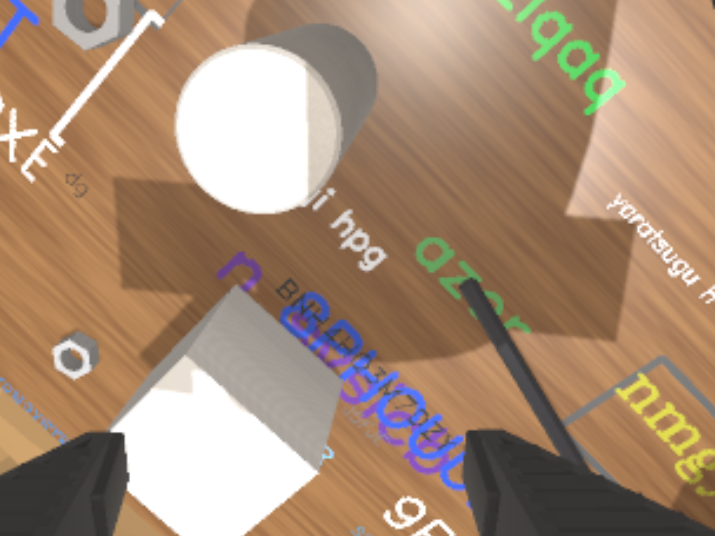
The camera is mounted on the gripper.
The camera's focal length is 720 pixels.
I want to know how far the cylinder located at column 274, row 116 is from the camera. 13.0cm.
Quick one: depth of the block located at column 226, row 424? 18.7cm.
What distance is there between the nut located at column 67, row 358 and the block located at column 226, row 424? 8.2cm.
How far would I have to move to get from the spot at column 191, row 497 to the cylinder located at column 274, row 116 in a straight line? 11.6cm.
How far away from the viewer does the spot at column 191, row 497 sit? 19.7cm.
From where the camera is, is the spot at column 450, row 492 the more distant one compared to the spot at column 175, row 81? Yes.
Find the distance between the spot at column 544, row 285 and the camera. 21.1cm.
